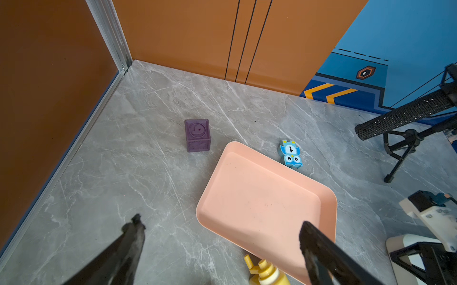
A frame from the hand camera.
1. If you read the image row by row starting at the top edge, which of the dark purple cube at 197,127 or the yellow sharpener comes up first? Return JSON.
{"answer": "the dark purple cube"}
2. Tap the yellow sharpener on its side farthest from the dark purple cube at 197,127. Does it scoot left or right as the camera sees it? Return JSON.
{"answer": "left"}
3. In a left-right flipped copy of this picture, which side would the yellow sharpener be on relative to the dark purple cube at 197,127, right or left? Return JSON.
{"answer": "left"}
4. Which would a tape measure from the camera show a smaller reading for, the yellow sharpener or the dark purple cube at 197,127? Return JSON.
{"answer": "the yellow sharpener"}
